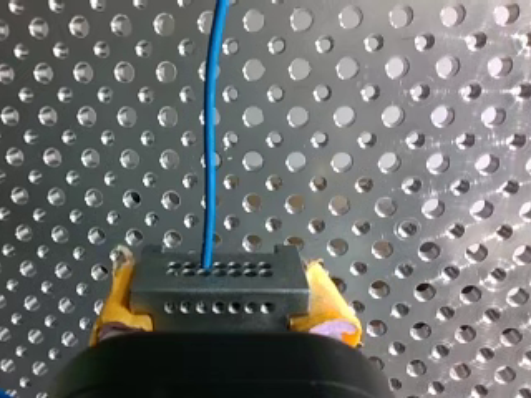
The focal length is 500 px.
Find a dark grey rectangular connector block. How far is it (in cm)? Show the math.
Position in the image: (241, 296)
Edge pixels: (131, 288), (307, 288)
Apparent size = 307 - 131 = 176 px
Physical size ~ 4.0 cm
Depth = focal length * physical size / apparent size = 500 * 4.0 / 176 = 11.4 cm
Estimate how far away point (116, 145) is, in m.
0.242
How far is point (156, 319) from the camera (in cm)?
11.5
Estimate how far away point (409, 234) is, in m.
0.230
